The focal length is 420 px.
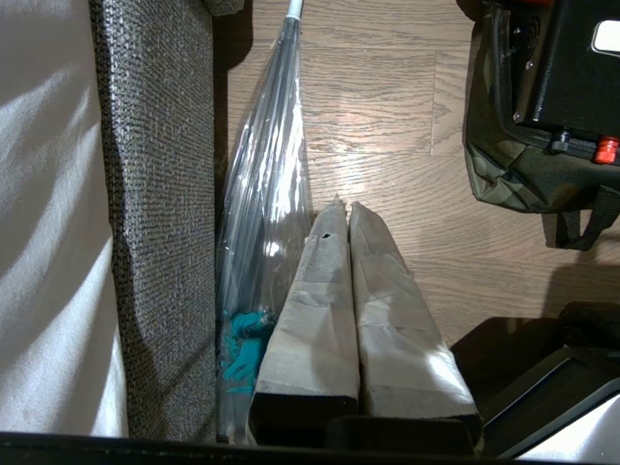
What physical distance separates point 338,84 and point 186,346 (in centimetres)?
37.0

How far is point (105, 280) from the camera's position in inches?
8.71

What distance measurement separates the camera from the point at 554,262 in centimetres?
55.6

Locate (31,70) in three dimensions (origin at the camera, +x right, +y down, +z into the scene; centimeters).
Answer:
(-11.2, -6.5, 16.7)

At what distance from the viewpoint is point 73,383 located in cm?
18.9

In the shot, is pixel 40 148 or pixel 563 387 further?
pixel 563 387

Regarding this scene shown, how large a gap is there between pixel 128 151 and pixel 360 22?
1.294 ft

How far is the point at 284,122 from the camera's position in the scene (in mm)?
520

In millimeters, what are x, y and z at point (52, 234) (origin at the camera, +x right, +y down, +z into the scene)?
(-111, 1, 177)

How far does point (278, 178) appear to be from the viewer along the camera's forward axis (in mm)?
515

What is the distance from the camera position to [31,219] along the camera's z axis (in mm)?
164

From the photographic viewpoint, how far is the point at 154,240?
0.279 m

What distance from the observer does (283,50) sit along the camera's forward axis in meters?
0.516

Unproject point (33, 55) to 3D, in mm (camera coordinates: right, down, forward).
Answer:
(-112, -71, 167)

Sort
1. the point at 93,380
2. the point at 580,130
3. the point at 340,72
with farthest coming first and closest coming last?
the point at 340,72 > the point at 580,130 > the point at 93,380

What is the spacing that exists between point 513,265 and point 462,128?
19.4 centimetres

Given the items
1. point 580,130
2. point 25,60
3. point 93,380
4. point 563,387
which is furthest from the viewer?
point 580,130

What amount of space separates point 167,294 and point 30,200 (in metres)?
0.153

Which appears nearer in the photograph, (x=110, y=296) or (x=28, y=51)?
(x=28, y=51)

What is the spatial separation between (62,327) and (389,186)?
0.434 metres

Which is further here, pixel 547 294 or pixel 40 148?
pixel 547 294

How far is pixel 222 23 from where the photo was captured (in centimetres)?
53.1

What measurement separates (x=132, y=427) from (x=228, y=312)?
0.756ft
